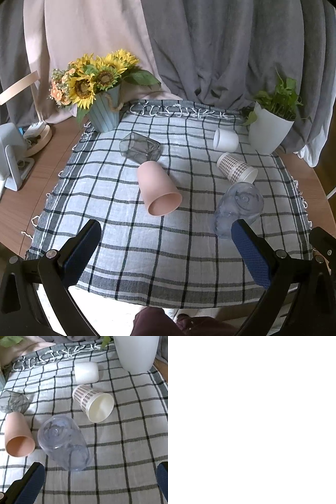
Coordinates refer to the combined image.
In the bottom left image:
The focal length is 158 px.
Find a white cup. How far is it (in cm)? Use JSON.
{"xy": [87, 372], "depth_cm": 42.7}
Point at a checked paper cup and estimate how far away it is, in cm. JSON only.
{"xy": [94, 403], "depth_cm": 34.0}
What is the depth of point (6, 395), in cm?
43.0
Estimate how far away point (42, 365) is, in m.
0.584
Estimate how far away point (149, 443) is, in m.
0.327
